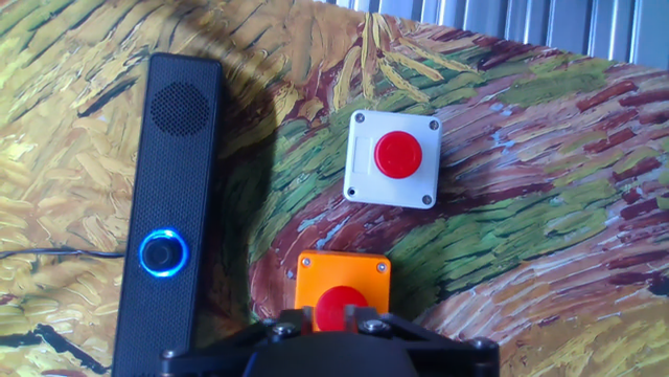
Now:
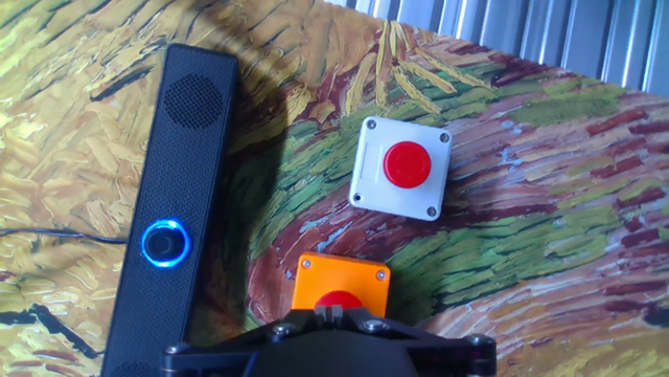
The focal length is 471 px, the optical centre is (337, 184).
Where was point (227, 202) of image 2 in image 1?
[223, 207]
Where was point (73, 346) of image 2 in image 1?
[81, 363]
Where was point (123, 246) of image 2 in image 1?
[122, 259]
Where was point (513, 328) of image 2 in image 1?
[519, 309]
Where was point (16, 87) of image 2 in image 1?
[2, 109]
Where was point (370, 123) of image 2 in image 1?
[358, 116]
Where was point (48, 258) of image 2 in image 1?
[49, 277]
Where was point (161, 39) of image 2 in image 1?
[144, 49]
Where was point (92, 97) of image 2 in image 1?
[79, 113]
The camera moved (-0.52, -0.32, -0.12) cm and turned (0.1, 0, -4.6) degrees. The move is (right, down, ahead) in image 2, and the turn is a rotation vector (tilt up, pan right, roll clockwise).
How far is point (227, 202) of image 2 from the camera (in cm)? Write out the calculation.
In image 1: (223, 207)
Lens distortion: small
With the camera's turn undone = (223, 207) rotated by (-0.1, 0, 4.6) degrees = (221, 199)
Parallax in x = 221 − 227 = -6 px, too small to triangulate
Depth ≈ 42.2 cm
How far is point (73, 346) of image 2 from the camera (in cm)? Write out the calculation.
In image 1: (81, 363)
Lens distortion: small
With the camera's turn undone = (81, 363) rotated by (-0.1, 0, 4.6) degrees = (67, 343)
Parallax in x = 67 − 73 = -6 px, too small to triangulate
Depth ≈ 42.0 cm
